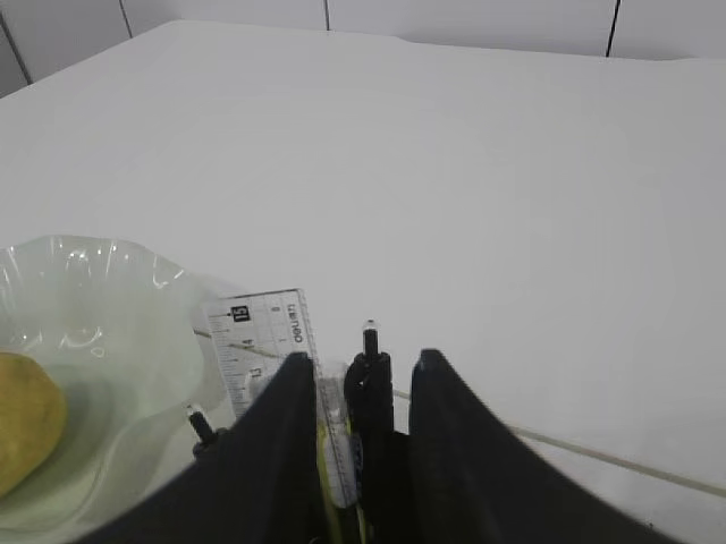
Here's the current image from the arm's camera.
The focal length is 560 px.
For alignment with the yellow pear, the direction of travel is left.
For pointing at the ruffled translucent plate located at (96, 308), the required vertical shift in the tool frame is down.
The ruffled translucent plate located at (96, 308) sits 292 millimetres from the gripper's fingertips.
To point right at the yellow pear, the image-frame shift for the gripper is down.
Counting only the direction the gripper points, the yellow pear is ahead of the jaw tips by 120 millimetres.
